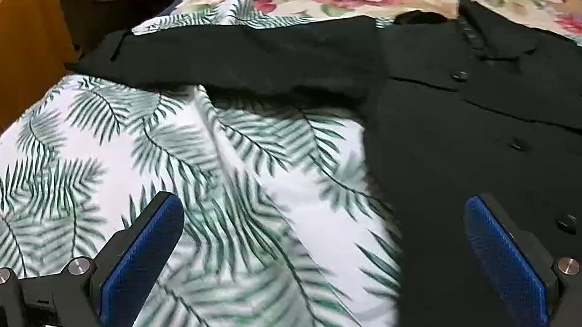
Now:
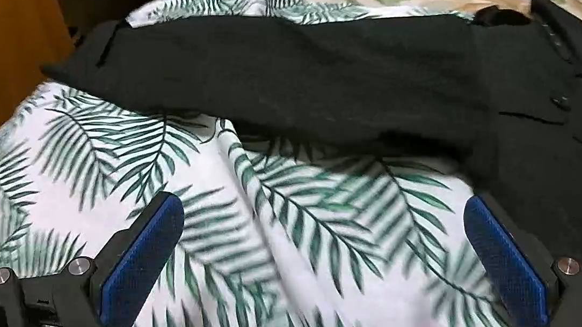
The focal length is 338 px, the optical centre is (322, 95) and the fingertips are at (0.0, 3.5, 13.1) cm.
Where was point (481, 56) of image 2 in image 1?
[383, 43]
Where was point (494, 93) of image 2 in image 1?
[394, 68]
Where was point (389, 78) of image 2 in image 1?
[309, 57]
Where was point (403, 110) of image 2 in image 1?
[320, 79]
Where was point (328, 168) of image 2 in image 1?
[265, 115]
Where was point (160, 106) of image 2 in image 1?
[158, 83]
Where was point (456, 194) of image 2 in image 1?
[348, 130]
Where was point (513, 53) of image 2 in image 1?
[418, 42]
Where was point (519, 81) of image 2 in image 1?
[419, 60]
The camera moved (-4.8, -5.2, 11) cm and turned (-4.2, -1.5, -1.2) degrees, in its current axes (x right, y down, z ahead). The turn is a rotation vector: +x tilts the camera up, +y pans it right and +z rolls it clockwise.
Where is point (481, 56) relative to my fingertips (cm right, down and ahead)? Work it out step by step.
Match in image 1: (383, 43)
Lens distortion: too large to triangulate
Estimated depth ≈ 28.2 cm
Right of the camera ≈ 14.5 cm
Down from the camera ≈ -3.6 cm
Offset = (right, down, depth) - fingertips = (14.5, -3.6, 28.2) - (0.0, 3.5, 13.1) = (14.5, -7.1, 15.1) cm
Between the fingers? no
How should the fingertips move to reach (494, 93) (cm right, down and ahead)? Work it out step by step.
Match in image 1: (394, 68)
Lens distortion: too large to triangulate
Estimated depth ≈ 24.0 cm
Right of the camera ≈ 13.5 cm
Down from the camera ≈ -0.2 cm
Offset = (right, down, depth) - fingertips = (13.5, -0.2, 24.0) - (0.0, 3.5, 13.1) = (13.5, -3.7, 10.9) cm
Between the fingers? no
